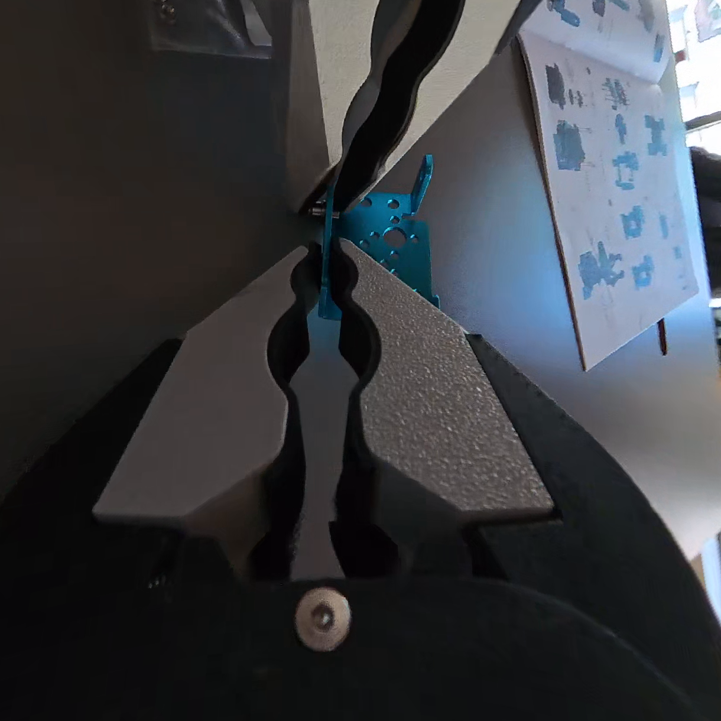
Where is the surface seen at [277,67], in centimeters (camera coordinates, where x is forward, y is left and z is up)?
(11.2, 2.2, 7.7)

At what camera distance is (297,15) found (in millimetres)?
95

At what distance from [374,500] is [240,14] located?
152mm

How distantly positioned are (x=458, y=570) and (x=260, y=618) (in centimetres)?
2.4

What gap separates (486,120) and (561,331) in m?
0.126

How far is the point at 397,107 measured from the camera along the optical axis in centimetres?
13.1

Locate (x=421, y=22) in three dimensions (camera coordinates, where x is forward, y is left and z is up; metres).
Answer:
(0.122, -0.017, 0.096)

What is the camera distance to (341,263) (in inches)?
4.68

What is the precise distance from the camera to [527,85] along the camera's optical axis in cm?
26.8

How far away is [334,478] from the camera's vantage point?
16.4cm

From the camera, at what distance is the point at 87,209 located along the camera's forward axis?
11.0cm

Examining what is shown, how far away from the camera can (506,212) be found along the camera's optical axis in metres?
0.246

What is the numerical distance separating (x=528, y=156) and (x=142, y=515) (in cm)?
27.4

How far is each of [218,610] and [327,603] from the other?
0.038ft

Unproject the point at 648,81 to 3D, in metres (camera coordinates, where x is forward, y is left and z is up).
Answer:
(0.424, -0.267, 0.262)

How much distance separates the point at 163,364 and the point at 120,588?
4.0cm

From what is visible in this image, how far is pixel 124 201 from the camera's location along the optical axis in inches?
4.56

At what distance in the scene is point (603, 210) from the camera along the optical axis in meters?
0.336
